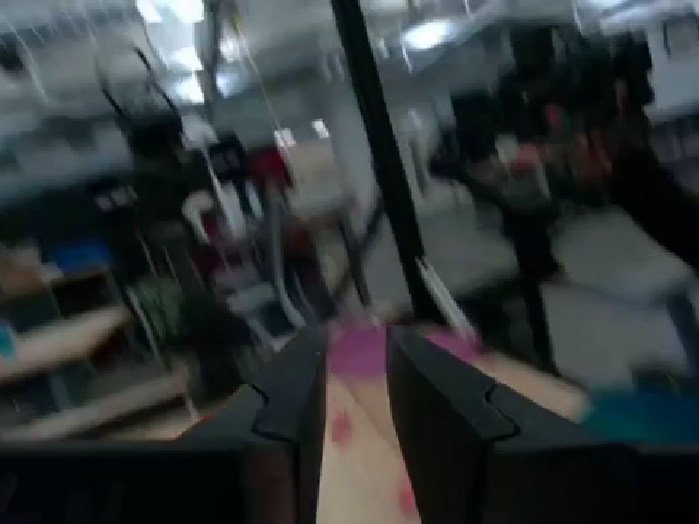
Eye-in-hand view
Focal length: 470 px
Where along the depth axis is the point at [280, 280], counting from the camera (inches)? 87.4in
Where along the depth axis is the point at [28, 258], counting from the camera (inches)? 147.3in
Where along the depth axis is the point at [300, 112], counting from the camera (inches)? 157.4in
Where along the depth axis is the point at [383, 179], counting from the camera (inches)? 30.8in
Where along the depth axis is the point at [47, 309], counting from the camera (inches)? 149.3in
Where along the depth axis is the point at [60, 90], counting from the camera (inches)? 123.3in
